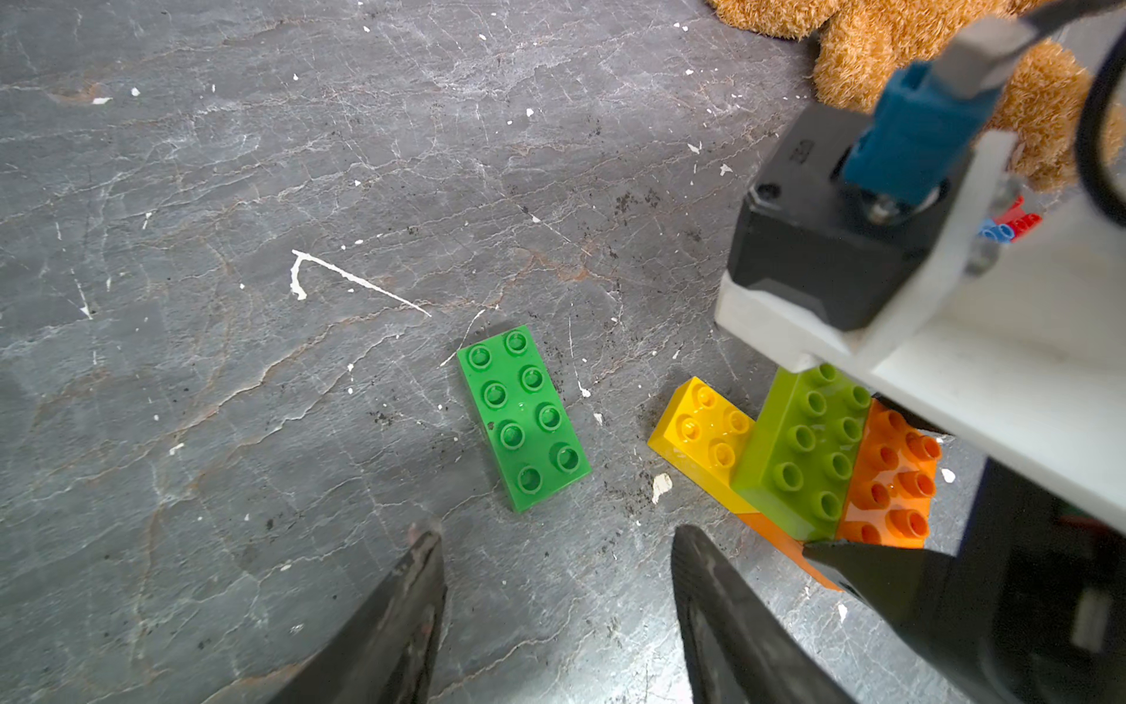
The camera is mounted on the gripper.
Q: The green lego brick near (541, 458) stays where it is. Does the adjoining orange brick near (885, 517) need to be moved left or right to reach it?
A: left
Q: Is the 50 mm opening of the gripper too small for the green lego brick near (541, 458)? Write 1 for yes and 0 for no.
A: 0
